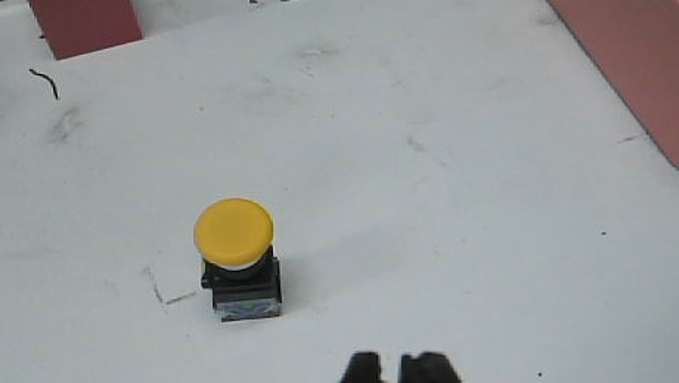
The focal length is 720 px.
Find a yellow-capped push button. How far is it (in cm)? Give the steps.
Location: (233, 232)
Edge pixels: (194, 233), (272, 233)
Size in pixels = 272 - 194 = 78 px
Real size ~ 3.7 cm
Distance = focal length * real size / size in pixels = 720 * 3.7 / 78 = 34.2 cm
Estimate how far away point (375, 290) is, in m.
0.42
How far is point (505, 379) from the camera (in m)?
0.40
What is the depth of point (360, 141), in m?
0.48
